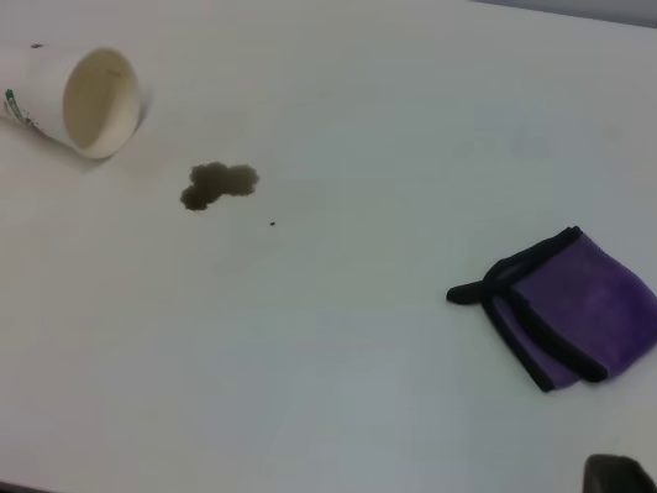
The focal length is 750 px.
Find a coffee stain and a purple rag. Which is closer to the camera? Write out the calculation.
Coffee stain: pixel (217, 184), depth ≈ 62.0 cm
Purple rag: pixel (581, 307), depth ≈ 54.9 cm
Depths: 54.9 < 62.0
Answer: purple rag
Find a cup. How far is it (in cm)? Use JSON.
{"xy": [77, 94], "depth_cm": 60.5}
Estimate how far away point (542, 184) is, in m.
0.627
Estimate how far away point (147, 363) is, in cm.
52.8
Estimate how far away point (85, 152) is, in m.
0.626
